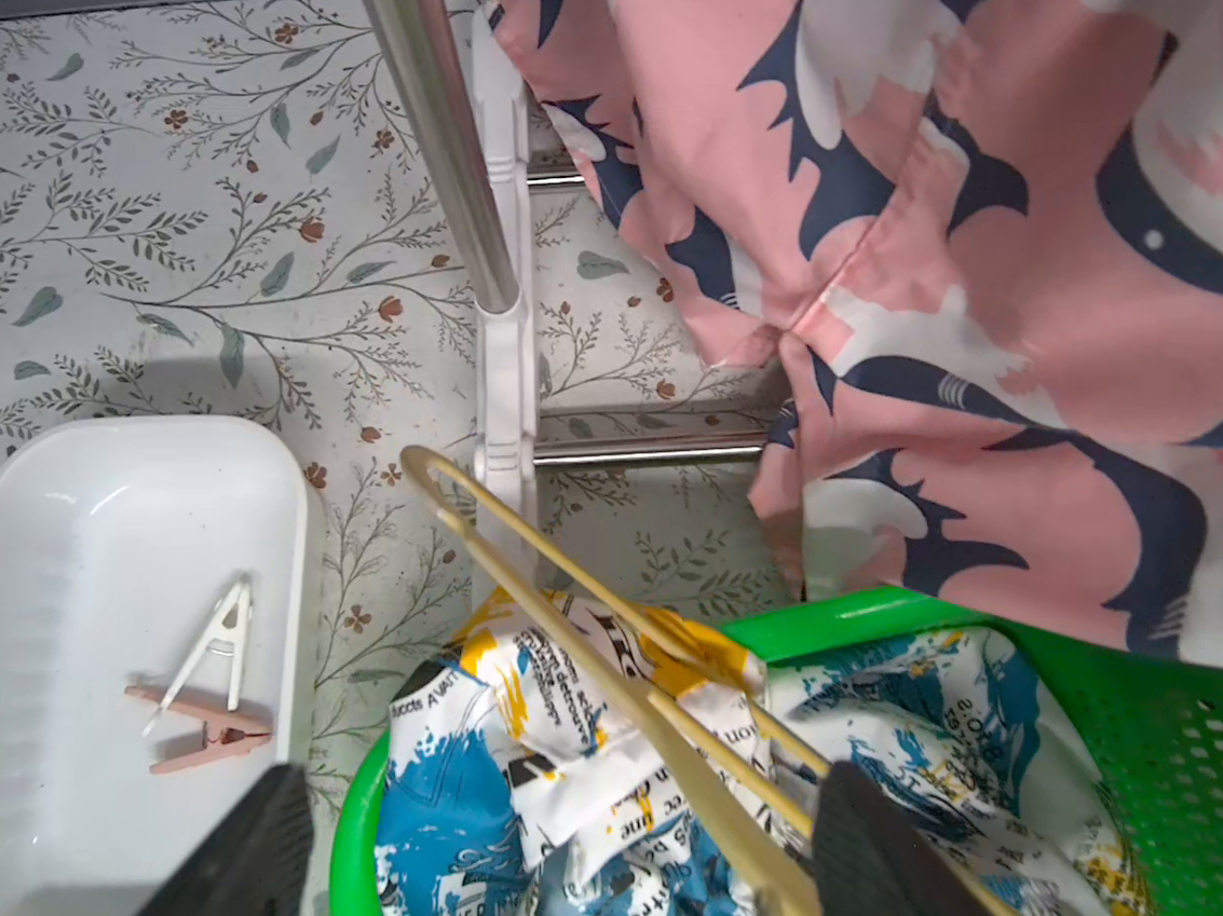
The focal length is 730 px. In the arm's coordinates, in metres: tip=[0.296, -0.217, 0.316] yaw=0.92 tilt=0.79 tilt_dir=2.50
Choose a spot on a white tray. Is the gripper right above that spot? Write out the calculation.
White tray: pixel (128, 514)
Going straight down, the gripper lands at: (564, 710)
Offset right in the picture: about -0.246 m
Offset up in the picture: about 0.088 m
Picture right, in the arm's axes = (cos(yaw), sin(yaw)) = (cos(0.92), sin(0.92)) = (0.606, 0.796)
Picture up, in the arm's axes = (-sin(yaw), cos(yaw)) = (-0.796, 0.606)
Move = offset right * picture right + offset up * picture up = -0.246 * (0.606, 0.796) + 0.088 * (-0.796, 0.606) = (-0.219, -0.142) m
New position = tip + move = (0.296, -0.217) + (-0.219, -0.142) = (0.077, -0.359) m
Length of the move = sqrt((-0.219)^2 + (-0.142)^2) = 0.261 m
Lined up (within 0.02 m)? 0.261 >= 0.02, so no
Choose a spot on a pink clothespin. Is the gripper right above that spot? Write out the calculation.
Pink clothespin: pixel (229, 729)
Going straight down, the gripper lands at: (564, 710)
Offset right in the picture: about -0.173 m
Offset up in the picture: about -0.017 m
Picture right, in the arm's axes = (cos(yaw), sin(yaw)) = (cos(0.92), sin(0.92)) = (0.606, 0.796)
Picture up, in the arm's axes = (-sin(yaw), cos(yaw)) = (-0.796, 0.606)
Move = offset right * picture right + offset up * picture up = -0.173 * (0.606, 0.796) + (-0.017) * (-0.796, 0.606) = (-0.091, -0.148) m
New position = tip + move = (0.296, -0.217) + (-0.091, -0.148) = (0.205, -0.365) m
Length of the move = sqrt((-0.091)^2 + (-0.148)^2) = 0.174 m
Lined up (within 0.02 m)? 0.174 >= 0.02, so no
